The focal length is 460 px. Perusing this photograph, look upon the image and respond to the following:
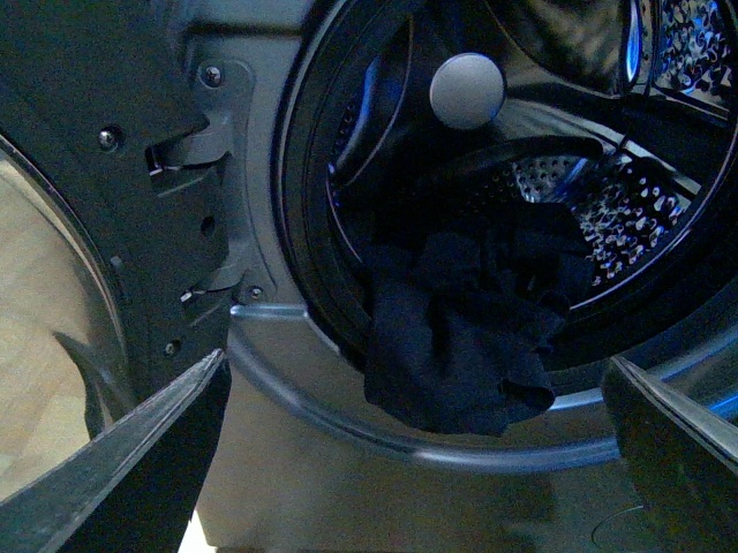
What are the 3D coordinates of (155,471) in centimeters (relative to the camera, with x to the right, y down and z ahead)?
(-3.3, 3.0, 7.1)

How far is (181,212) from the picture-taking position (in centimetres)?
24.2

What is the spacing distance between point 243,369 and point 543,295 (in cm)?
29.6

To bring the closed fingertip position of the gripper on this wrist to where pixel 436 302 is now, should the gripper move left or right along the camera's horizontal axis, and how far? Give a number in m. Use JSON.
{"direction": "right", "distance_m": 0.052}

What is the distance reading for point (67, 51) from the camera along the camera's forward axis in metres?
0.17

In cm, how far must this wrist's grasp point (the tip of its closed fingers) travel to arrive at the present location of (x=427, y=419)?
26.5

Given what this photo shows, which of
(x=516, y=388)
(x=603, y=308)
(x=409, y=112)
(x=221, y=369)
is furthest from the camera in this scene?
(x=409, y=112)

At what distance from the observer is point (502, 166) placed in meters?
0.73

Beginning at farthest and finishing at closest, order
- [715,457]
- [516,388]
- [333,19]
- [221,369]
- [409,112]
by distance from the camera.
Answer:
[409,112]
[516,388]
[333,19]
[221,369]
[715,457]

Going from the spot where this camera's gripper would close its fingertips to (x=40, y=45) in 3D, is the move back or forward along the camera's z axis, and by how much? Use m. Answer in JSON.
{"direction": "forward", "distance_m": 0.060}

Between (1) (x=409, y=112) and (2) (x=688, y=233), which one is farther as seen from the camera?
(1) (x=409, y=112)

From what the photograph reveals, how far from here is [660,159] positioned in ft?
2.03

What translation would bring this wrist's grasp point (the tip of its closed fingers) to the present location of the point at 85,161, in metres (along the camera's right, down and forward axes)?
(-0.126, -0.068, 0.084)

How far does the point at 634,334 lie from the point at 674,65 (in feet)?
1.36

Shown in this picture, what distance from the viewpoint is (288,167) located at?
28.5 cm

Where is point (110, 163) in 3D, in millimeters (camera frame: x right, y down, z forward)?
(-111, -52, 197)

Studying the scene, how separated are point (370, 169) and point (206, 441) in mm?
672

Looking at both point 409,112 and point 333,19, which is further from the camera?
point 409,112

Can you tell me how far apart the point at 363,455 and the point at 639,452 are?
0.38 m

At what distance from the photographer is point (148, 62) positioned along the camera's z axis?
20.2 cm

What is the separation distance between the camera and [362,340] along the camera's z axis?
1.224 ft

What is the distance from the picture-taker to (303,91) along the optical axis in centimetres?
26.1

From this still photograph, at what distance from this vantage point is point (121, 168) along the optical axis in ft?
0.66

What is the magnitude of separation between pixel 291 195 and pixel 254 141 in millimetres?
40

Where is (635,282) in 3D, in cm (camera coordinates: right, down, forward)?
(25.7, 0.0, 43.9)

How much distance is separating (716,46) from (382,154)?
432 millimetres
